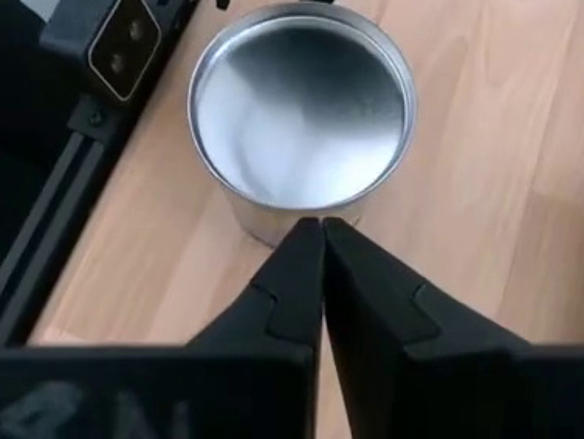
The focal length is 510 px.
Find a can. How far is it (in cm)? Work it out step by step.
Pixel: (301, 114)
Edge pixels: (211, 172), (393, 41)
Apparent size = sqrt((393 - 211)^2 + (172 - 41)^2) = 224 px
Real size: about 6.9 cm
Distance = focal length * real size / apparent size = 510 * 6.9 / 224 = 15.7 cm
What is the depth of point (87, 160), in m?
0.25
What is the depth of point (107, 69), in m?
0.22
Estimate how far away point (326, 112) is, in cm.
15.1
